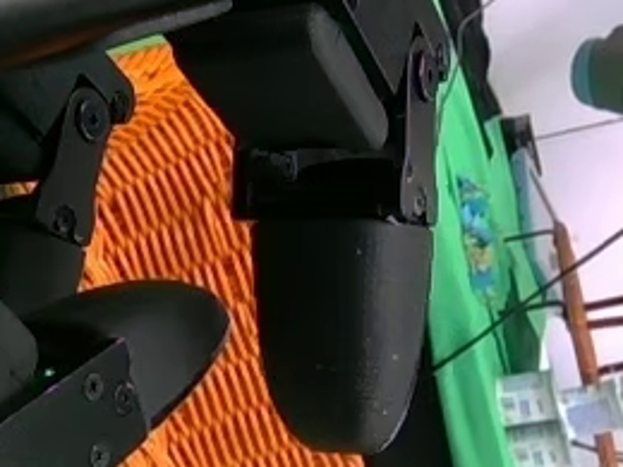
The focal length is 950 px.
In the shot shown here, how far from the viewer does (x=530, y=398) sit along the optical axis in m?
0.986

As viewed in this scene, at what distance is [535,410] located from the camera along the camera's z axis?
0.987 metres

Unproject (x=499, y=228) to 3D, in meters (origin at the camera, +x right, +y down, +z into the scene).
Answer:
(0.255, -0.007, 1.283)

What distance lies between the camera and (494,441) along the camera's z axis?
3.153 ft

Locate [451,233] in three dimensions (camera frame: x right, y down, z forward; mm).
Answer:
(139, 0, 941)

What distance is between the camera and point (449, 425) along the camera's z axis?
0.945 m

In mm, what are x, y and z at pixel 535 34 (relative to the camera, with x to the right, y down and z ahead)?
(464, -412, 1949)

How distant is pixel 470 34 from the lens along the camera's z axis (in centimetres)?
125.7

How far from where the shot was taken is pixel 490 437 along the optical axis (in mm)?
959

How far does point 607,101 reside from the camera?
1520mm

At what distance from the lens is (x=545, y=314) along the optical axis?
1289mm

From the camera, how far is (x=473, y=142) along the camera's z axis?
1112mm
